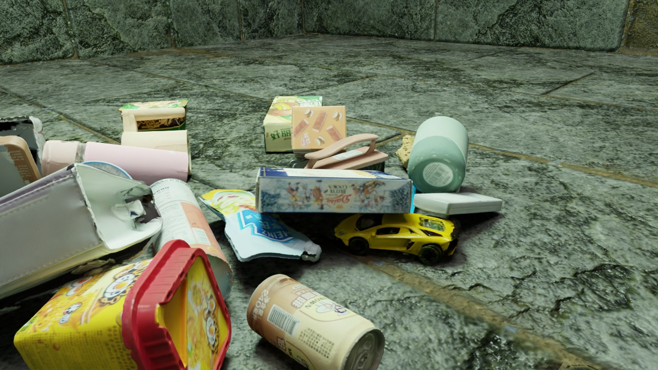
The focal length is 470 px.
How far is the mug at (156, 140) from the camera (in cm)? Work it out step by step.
Edge pixels: (121, 140), (188, 140)
Real span ≈ 11.6 cm
Span in the image = 188 − 121 = 67 px
Distance from the camera = focal length × real span / span in the image = 470 × 11.6 / 67 = 81.4 cm
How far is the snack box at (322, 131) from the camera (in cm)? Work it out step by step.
Edge pixels: (291, 131), (346, 131)
Real span ≈ 9.9 cm
Span in the image = 346 − 291 = 55 px
Distance from the camera = focal length × real span / span in the image = 470 × 9.9 / 55 = 84.6 cm
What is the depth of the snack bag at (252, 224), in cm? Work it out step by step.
Edge pixels: (217, 189), (310, 261)
Real span ≈ 14.9 cm
Span in the image = √((310 − 217)² + (261 − 189)²) = 118 px
Distance from the camera = focal length × real span / span in the image = 470 × 14.9 / 118 = 59.3 cm
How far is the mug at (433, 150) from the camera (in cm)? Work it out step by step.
Edge pixels: (438, 116), (438, 192)
Real span ≈ 11.4 cm
Span in the image = 192 − 116 = 76 px
Distance from the camera = focal length × real span / span in the image = 470 × 11.4 / 76 = 70.5 cm
